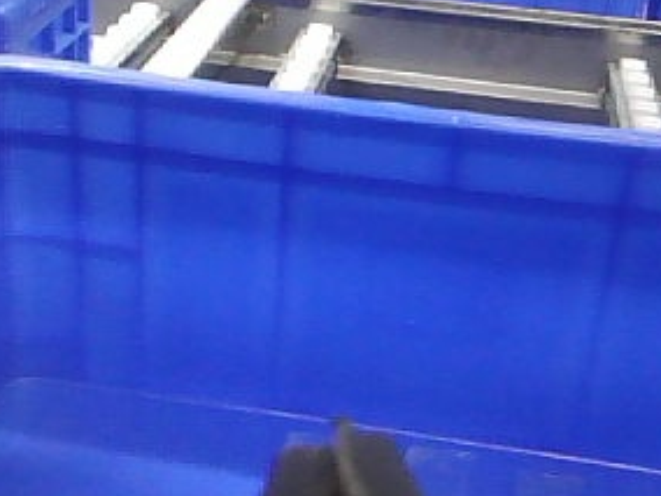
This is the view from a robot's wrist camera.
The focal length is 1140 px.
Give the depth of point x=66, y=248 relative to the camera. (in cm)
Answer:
51 centimeters
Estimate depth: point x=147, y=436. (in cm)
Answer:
52 centimeters
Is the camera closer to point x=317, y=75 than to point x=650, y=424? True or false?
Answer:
false
